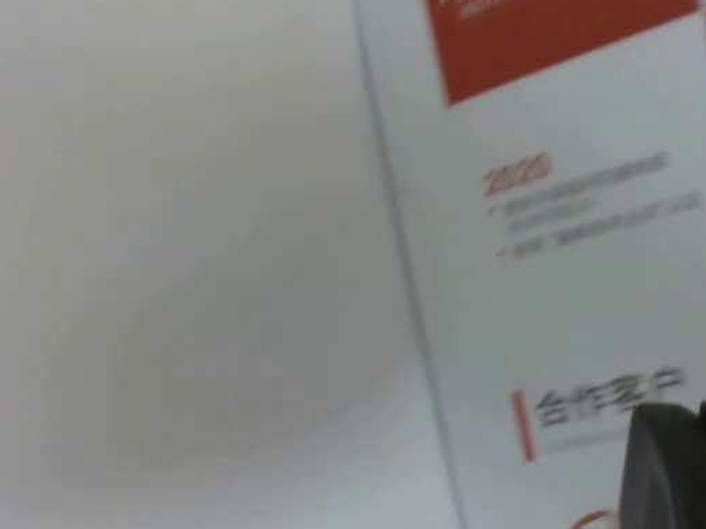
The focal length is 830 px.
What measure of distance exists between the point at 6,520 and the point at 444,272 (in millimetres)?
95

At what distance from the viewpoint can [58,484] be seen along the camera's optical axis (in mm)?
139

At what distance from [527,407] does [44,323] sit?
0.309 ft

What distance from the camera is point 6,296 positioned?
143mm

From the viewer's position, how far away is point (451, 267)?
0.18 m

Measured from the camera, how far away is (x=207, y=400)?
15.4 cm

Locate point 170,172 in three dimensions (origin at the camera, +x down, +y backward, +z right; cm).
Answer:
(-1.8, -16.4, -3.6)

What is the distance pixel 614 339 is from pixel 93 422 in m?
0.10

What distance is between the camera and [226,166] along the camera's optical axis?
0.17m

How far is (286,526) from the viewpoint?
154 mm

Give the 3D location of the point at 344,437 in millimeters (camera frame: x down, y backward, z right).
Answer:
(34, -164, -2)

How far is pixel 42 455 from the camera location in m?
0.14

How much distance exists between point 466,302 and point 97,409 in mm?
77

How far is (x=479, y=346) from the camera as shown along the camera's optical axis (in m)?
0.17

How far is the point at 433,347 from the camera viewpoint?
0.578 feet

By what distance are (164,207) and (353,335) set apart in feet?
0.15

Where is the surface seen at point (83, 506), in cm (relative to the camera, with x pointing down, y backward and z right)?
(4.0, -14.0, -4.4)
